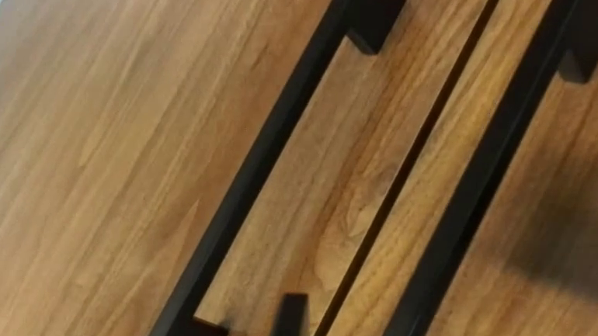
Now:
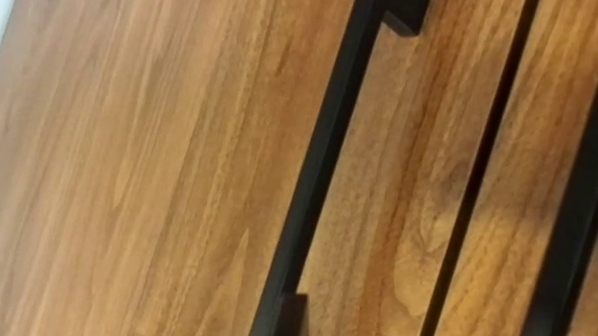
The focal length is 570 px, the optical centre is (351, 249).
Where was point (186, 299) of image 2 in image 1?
[129, 256]
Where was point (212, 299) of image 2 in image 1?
[153, 258]
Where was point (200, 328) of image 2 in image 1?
[137, 284]
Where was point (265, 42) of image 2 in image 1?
[247, 40]
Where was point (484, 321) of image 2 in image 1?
[383, 299]
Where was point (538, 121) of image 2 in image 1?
[458, 139]
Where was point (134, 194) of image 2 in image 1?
[100, 157]
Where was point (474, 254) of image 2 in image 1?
[386, 243]
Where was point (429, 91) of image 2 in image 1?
[376, 102]
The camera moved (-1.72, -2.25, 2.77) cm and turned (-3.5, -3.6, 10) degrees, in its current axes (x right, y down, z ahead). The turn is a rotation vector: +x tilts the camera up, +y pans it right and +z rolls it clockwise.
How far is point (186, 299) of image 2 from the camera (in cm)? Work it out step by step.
In image 1: (129, 256)
Lens distortion: small
With the camera's turn undone = (129, 256) rotated by (3.5, 3.6, -10) degrees = (171, 256)
Shift in y = 256 - 299 = -43 px
Pixels from centre = 256 - 249 = 7 px
Depth = (focal length * move down - pixels from centre * move ahead) / shift = (570 * (-2.25) - 7 * 2.77) / (-43) = (-1282.5 - 19.39) / (-43) = -1301.89 / (-43) = 30.3 cm
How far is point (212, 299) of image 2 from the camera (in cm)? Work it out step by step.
In image 1: (153, 258)
Lens distortion: small
With the camera's turn undone = (153, 258) rotated by (3.5, 3.6, -10) degrees = (194, 254)
Shift in y = 254 - 299 = -45 px
Pixels from centre = 254 - 249 = 5 px
Depth = (focal length * move down - pixels from centre * move ahead) / shift = (570 * (-2.25) - 5 * 2.77) / (-45) = (-1282.5 - 13.85) / (-45) = -1296.35 / (-45) = 28.8 cm
